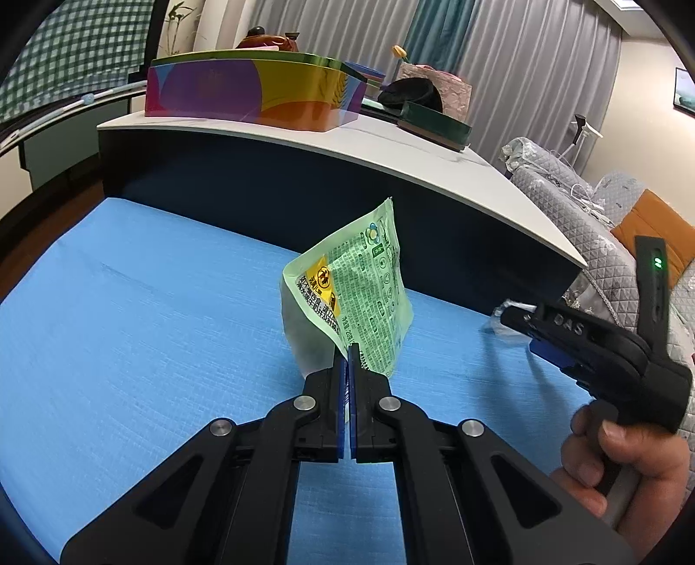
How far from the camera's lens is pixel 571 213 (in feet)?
2.40

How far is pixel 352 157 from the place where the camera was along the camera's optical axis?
182 mm

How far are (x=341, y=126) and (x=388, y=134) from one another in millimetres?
77

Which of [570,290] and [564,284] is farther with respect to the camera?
[570,290]

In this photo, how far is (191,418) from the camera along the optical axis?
0.12 metres

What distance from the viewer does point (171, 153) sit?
0.639 ft

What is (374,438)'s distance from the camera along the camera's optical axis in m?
0.07

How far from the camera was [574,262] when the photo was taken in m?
0.19

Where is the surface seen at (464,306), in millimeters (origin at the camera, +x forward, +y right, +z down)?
(245, 114, 22)

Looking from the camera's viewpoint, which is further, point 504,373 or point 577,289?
point 577,289

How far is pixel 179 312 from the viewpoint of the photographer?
0.528ft

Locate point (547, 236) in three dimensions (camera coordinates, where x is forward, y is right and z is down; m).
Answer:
(0.201, 0.191, -0.045)

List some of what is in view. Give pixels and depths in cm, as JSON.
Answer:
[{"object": "blue mat", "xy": [143, 313], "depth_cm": 15.0}, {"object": "pale green snack wrapper", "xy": [354, 286], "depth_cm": 12.6}, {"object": "colourful box", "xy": [256, 93], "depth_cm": 18.7}, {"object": "dark green tray", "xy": [434, 124], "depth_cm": 39.5}]

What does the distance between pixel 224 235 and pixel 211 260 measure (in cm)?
3.7

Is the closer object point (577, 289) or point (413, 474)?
point (413, 474)

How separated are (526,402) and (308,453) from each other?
208mm

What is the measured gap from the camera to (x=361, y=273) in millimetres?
129

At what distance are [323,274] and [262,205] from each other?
13.8 centimetres
